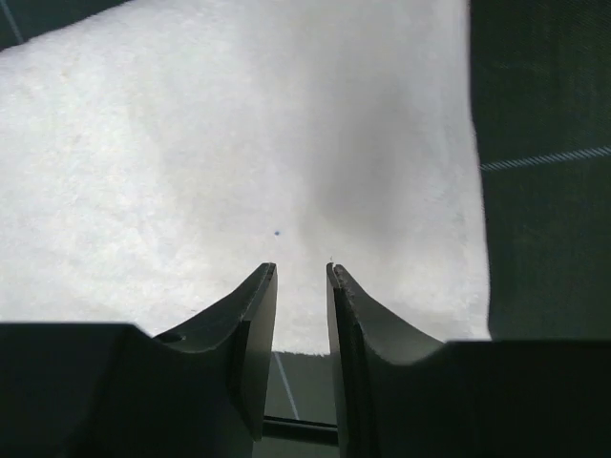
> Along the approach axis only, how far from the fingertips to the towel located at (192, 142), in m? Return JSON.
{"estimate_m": 0.093}
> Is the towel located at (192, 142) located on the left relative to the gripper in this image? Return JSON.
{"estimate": true}
